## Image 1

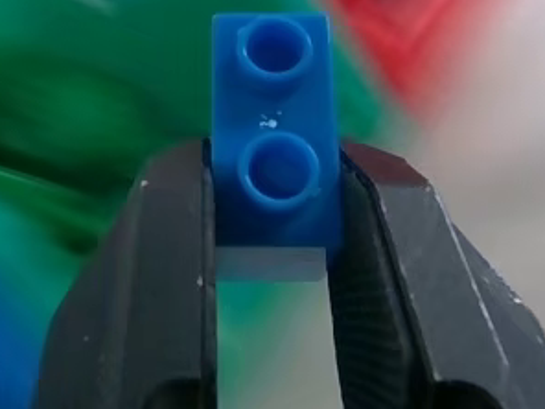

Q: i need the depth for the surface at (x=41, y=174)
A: about 8.8 inches
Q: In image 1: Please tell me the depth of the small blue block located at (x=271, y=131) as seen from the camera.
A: about 3.4 inches
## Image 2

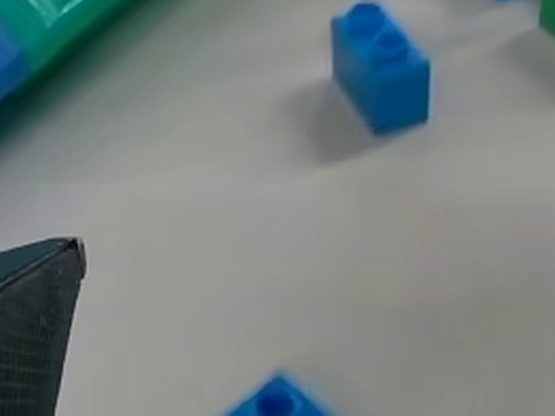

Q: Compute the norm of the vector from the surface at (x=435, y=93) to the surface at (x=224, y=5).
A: about 3.3 inches
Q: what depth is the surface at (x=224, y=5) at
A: about 11.0 inches
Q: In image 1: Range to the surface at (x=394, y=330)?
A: about 2.6 inches
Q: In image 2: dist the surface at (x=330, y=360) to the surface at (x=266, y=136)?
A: about 3.2 inches
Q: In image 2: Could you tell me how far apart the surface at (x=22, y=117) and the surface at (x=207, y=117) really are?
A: about 2.2 inches
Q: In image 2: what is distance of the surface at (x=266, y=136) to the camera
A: about 9.0 inches
